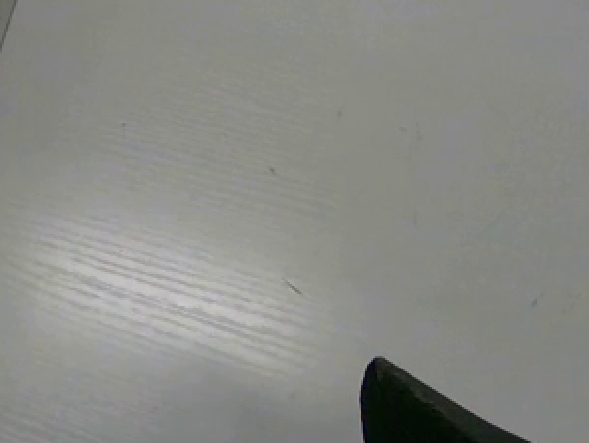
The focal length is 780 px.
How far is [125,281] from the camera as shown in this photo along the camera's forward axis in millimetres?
373

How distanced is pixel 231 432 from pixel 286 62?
7.23 inches

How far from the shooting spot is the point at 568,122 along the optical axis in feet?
1.346

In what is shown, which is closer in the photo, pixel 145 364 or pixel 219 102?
pixel 145 364

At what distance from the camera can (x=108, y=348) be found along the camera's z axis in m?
0.366

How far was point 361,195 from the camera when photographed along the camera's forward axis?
1.289 feet

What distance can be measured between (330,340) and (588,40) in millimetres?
196

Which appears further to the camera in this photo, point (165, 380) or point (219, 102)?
point (219, 102)

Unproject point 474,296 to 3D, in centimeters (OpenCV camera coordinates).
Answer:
(8.4, 3.7, 39.0)

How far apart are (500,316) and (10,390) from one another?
23.8 cm

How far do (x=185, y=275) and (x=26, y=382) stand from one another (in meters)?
0.093

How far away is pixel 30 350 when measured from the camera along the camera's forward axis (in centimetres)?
36.2

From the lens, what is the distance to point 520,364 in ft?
1.270

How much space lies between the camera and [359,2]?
1.345 feet

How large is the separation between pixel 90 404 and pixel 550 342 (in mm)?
221

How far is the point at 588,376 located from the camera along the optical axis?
0.390 meters

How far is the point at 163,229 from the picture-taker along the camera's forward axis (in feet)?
1.244

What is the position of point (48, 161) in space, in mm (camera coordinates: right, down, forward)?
(-123, -30, 379)

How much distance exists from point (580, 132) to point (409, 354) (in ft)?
0.450

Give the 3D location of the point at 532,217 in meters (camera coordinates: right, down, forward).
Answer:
(0.112, -0.001, 0.400)
